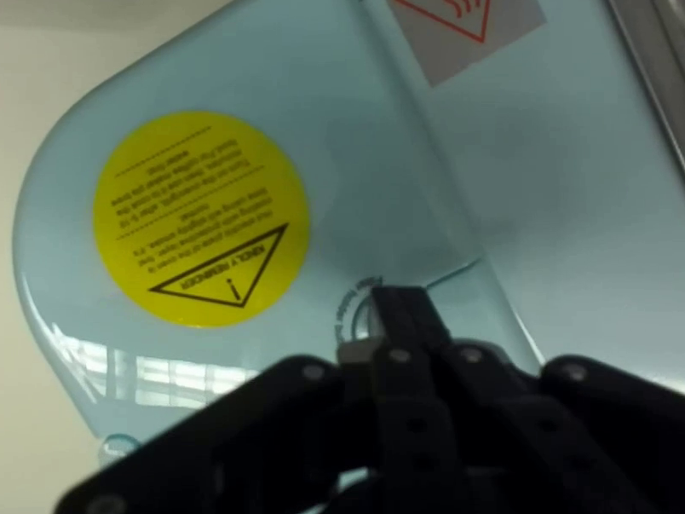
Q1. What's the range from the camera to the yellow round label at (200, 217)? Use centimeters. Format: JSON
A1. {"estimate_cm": 17.8}

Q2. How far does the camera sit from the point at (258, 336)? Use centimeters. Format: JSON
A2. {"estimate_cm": 18.6}

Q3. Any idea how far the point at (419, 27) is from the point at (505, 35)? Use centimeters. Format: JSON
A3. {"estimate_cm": 2.3}

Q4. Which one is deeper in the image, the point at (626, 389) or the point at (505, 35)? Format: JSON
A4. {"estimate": "point at (505, 35)"}

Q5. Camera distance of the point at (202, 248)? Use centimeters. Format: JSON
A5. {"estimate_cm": 18.0}

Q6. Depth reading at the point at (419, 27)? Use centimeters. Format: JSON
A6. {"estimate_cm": 17.4}

